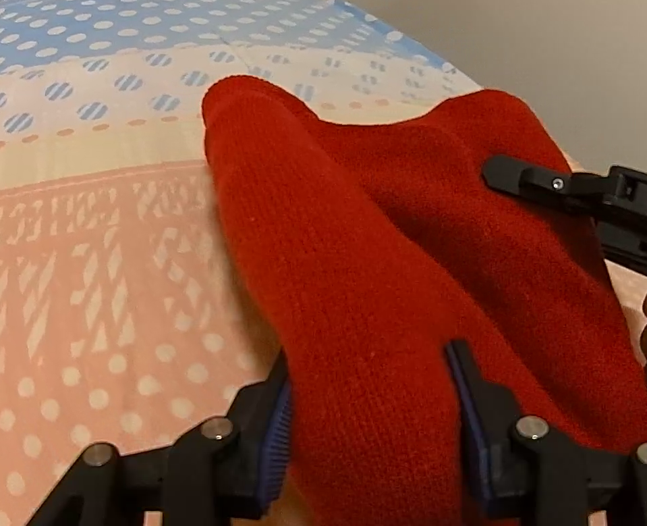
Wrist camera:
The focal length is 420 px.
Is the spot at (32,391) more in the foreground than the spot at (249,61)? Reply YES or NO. YES
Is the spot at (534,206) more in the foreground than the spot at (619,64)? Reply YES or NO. YES
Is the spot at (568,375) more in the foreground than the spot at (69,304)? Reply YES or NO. YES
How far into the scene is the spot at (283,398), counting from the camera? about 95 millimetres
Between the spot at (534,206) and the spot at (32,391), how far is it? about 253 millimetres
